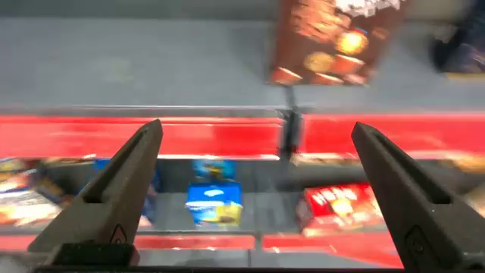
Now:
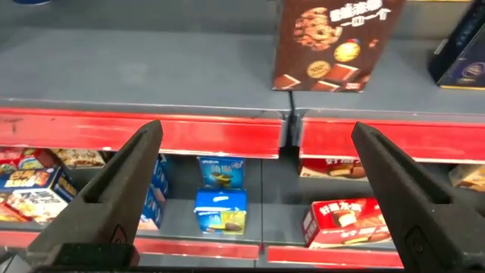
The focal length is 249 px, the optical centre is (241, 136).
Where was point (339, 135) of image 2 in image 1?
[339, 133]
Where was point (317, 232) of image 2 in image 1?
[311, 219]
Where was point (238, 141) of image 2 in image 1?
[234, 142]
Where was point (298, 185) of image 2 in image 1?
[291, 172]
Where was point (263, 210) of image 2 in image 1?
[256, 199]
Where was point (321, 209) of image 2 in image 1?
[315, 197]
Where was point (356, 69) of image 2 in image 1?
[361, 61]
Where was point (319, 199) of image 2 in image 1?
[312, 185]
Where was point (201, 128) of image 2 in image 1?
[193, 131]
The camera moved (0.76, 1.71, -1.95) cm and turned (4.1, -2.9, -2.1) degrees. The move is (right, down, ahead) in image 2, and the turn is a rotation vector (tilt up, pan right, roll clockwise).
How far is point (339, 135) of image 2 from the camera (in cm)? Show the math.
In image 1: (339, 133)
Lens distortion: small
Corrected for the turn = (339, 133) rotated by (-4.1, 2.9, 2.1) degrees = (354, 155)
Parallax in y = 155 - 135 = 20 px
Pixels from centre = 155 - 136 = 19 px
Depth = (focal length × move down - pixels from centre × move ahead) / parallax = (249 × 1.71 - 19 × (-1.95)) / 20 = (425.79 - (-37.05)) / 20 = 462.84 / 20 = 23.1 cm
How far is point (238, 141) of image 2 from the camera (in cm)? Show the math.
In image 1: (234, 142)
Lens distortion: small
Corrected for the turn = (234, 142) rotated by (-4.1, 2.9, 2.1) degrees = (246, 160)
Parallax in y = 160 - 141 = 19 px
Pixels from centre = 160 - 136 = 24 px
Depth = (focal length × move down - pixels from centre × move ahead) / parallax = (249 × 1.71 - 24 × (-1.95)) / 19 = (425.79 - (-46.8)) / 19 = 472.59 / 19 = 24.9 cm
